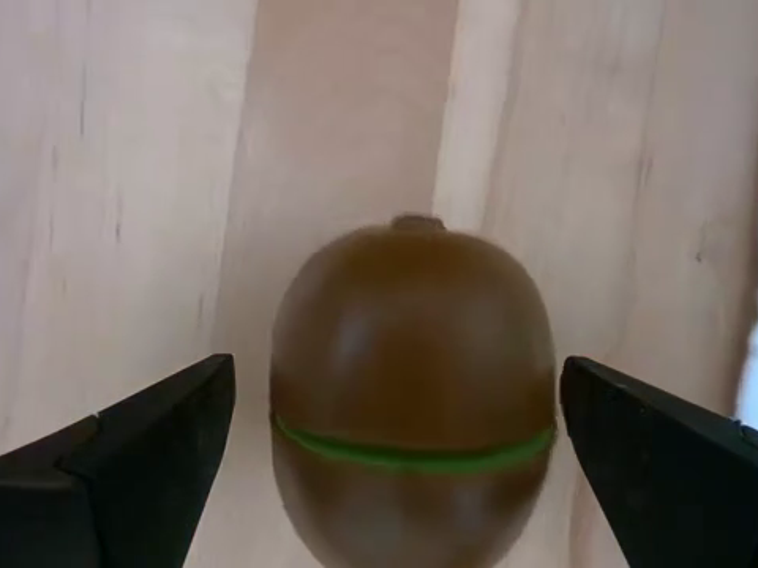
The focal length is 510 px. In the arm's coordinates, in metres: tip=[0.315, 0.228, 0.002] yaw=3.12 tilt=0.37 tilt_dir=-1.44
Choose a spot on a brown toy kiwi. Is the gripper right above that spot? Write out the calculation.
Brown toy kiwi: pixel (414, 362)
Where the gripper would land: (400, 378)
Gap right in the picture: about 0.001 m
Gap up in the picture: about 0.008 m
Picture right, in the arm's axes = (cos(yaw), sin(yaw)) = (cos(3.12), sin(3.12)) = (-1.000, 0.022)
Picture up, in the arm's axes = (-sin(yaw), cos(yaw)) = (-0.022, -1.000)
Move = gap right * picture right + gap up * picture up = 0.001 * (-1.000, 0.022) + 0.008 * (-0.022, -1.000) = (-0.001, -0.008) m
Goal = tip + move = (0.315, 0.228) + (-0.001, -0.008) = (0.314, 0.220) m
Distance to move = sqrt((-0.001)^2 + (-0.008)^2) = 0.008 m
Lined up (within 0.02 m)? 0.008 < 0.02, so yes
